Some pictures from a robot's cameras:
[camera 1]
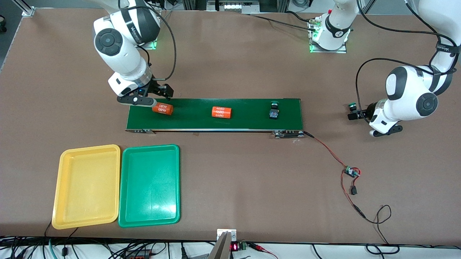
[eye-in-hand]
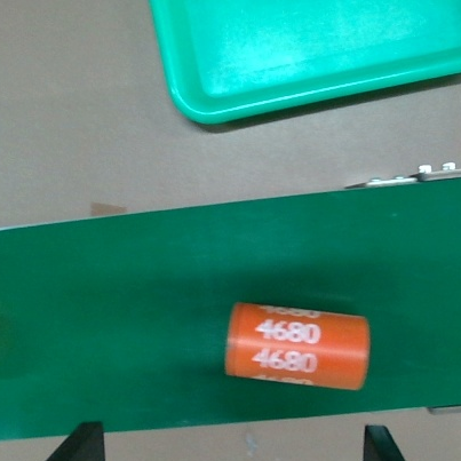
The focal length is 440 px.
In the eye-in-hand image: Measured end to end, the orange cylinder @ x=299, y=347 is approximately 0.080 metres.
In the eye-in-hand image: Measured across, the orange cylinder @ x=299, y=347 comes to 0.041 metres.
